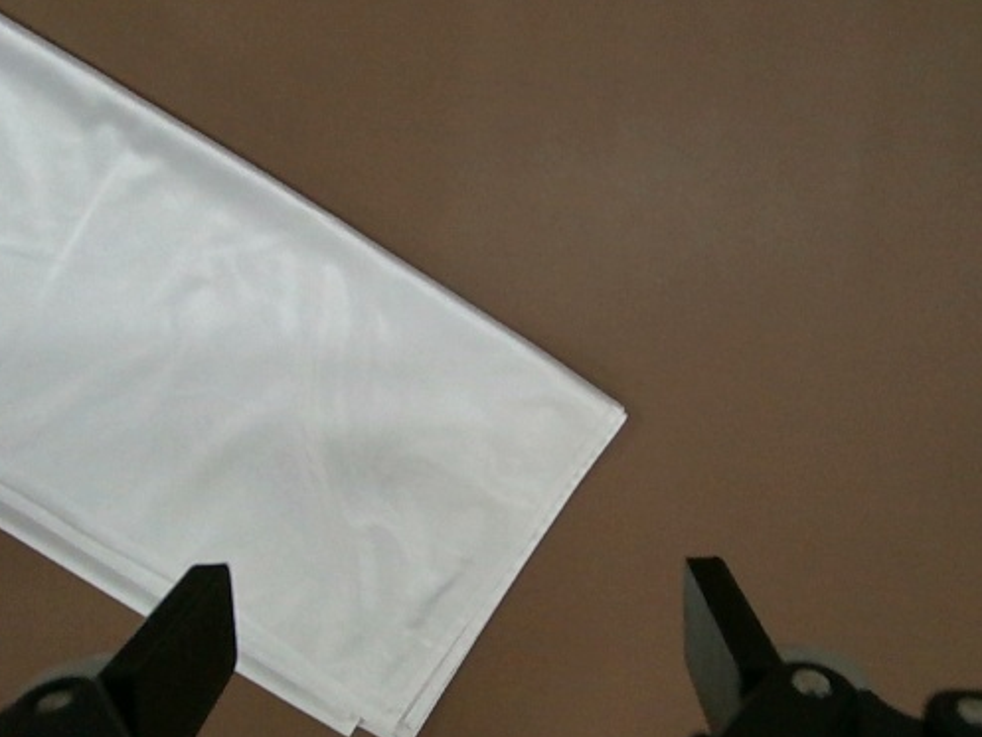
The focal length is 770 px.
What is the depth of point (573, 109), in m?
0.608
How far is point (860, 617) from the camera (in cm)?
62.2
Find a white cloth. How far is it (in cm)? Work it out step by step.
Pixel: (172, 388)
Edge pixels: (30, 545), (258, 170)
Span in the image = sqrt((258 - 30)**2 + (545 - 170)**2) = 439 px
Actual span ~ 35.9 cm
Distance = focal length * actual span / span in the image = 770 * 35.9 / 439 = 63.0 cm
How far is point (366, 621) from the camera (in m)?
0.620
